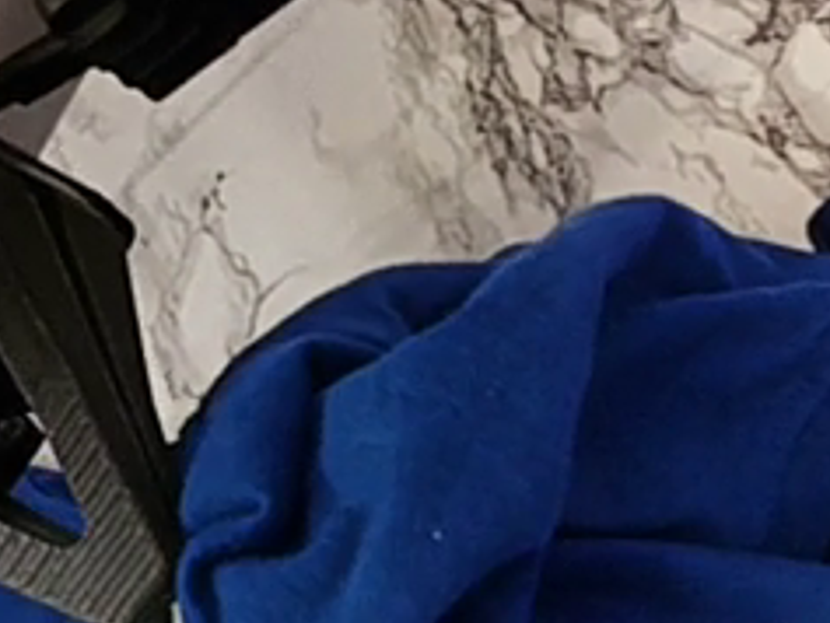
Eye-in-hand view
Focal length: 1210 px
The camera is 10.5 inches above the tabletop.
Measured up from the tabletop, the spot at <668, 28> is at 0.0 inches.
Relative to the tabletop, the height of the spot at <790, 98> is 0.0 inches.
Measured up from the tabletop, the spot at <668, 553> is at 3.1 inches.
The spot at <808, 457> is 2.0 inches above the tabletop.
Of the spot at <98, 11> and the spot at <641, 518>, the spot at <641, 518> is lower.
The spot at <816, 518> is 1.8 inches above the tabletop.
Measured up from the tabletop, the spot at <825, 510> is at 1.8 inches.
